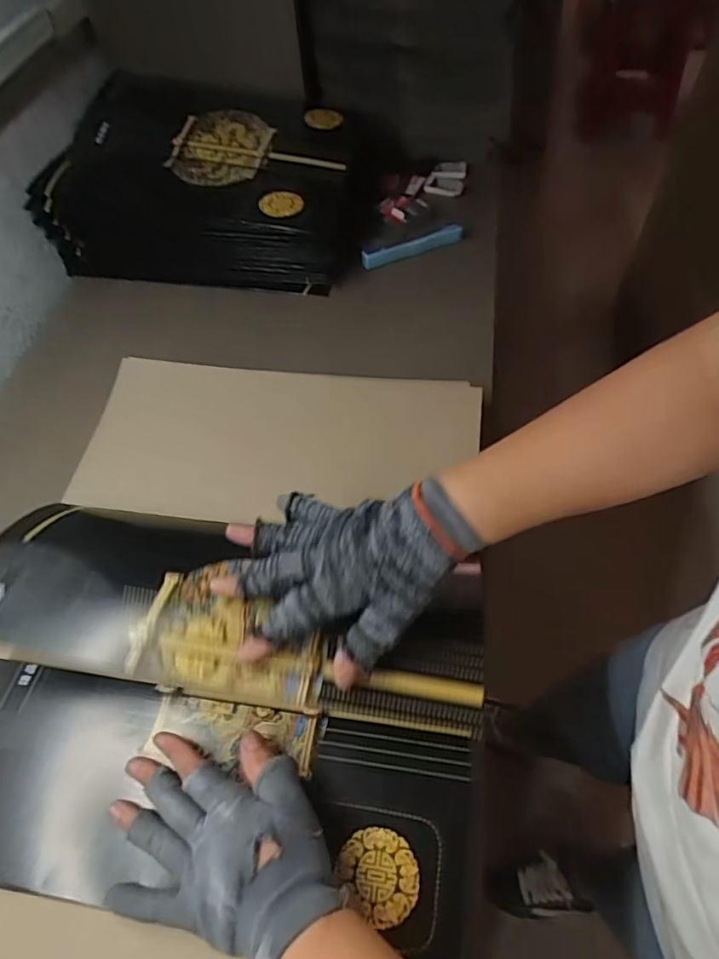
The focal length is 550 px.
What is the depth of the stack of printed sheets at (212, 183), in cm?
77.8
